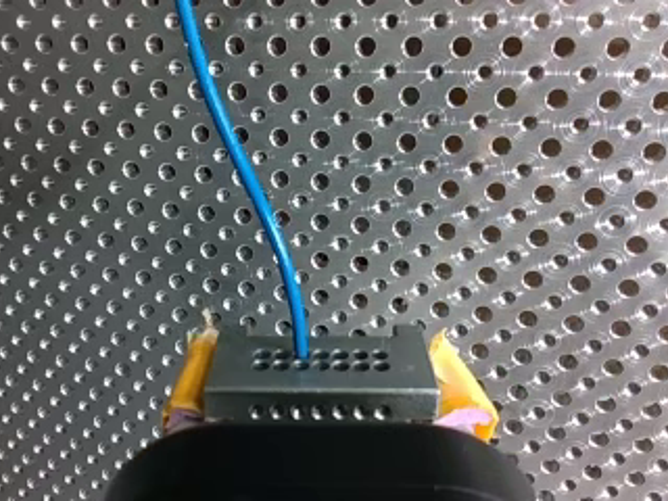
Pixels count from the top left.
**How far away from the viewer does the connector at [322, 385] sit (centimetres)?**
10.7cm

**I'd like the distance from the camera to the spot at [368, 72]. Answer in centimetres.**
27.8cm

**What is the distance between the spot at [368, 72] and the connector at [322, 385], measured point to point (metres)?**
0.199m

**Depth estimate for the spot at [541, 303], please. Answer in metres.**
0.295m

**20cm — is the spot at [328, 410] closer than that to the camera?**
Yes

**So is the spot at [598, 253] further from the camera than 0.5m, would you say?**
No

